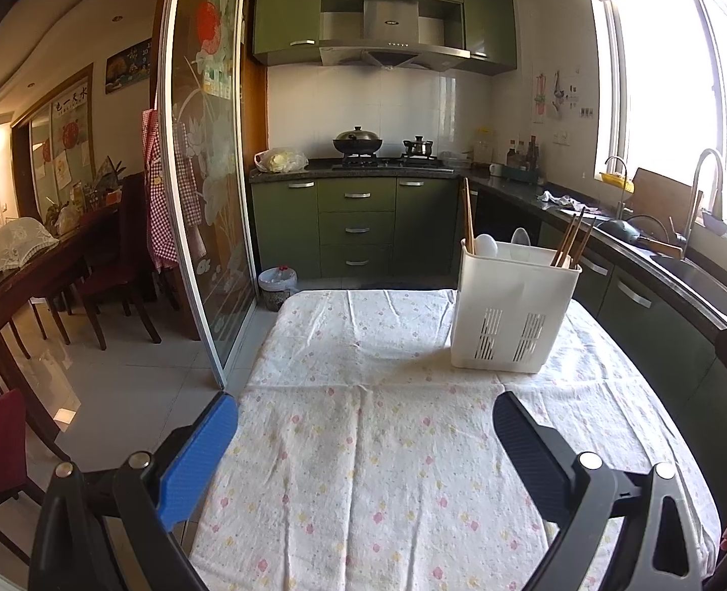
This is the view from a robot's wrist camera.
How far is point (x=339, y=271) from me, looking through this camera?
Close to 81.8 inches.
please estimate depth for point (x=249, y=502)
Roughly 8.9 inches.
Not the pixel distance, the real one: how far is point (x=390, y=519) from the flower-dotted cloth at (x=368, y=483)?
Roughly 1.7 inches.
Which sits closer to the camera, the flower-dotted cloth at (x=368, y=483) or point (x=390, y=519), in this frame?
It's point (x=390, y=519).
